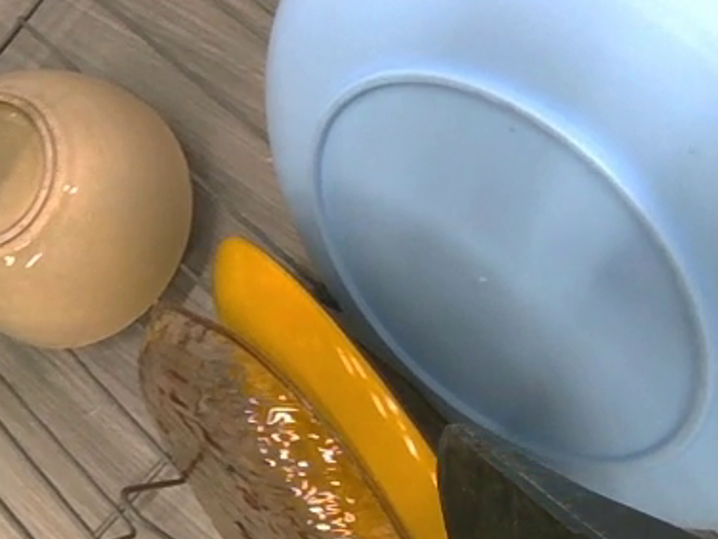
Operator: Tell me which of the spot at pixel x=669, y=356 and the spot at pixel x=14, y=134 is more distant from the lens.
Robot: The spot at pixel x=14, y=134
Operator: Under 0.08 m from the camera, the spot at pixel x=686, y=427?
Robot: No
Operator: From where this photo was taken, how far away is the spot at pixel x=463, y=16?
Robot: ~0.178 m
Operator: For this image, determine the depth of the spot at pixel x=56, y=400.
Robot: ~0.352 m
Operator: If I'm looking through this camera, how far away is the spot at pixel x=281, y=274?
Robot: ~0.217 m
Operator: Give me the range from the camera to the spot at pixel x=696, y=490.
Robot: ~0.210 m
